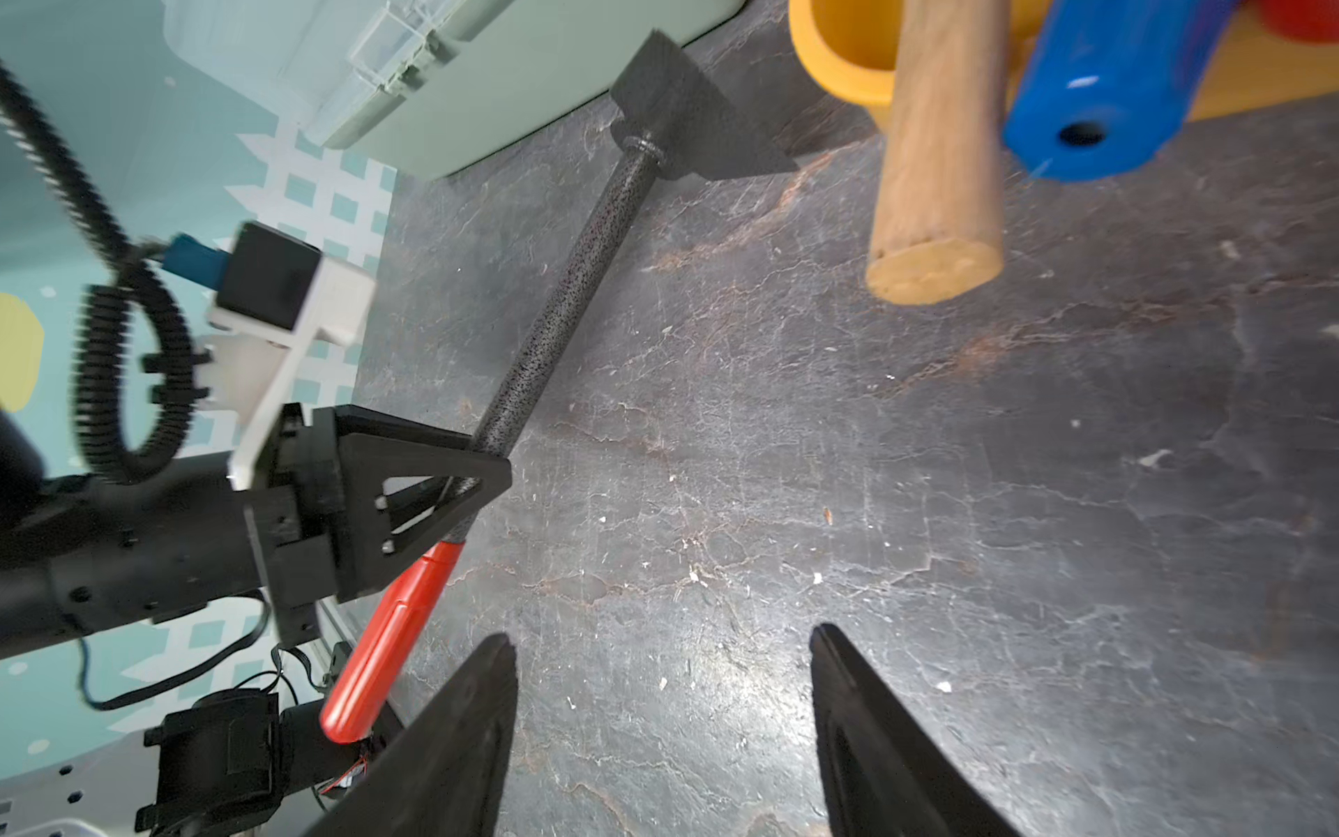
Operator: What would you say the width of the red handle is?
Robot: 26 mm
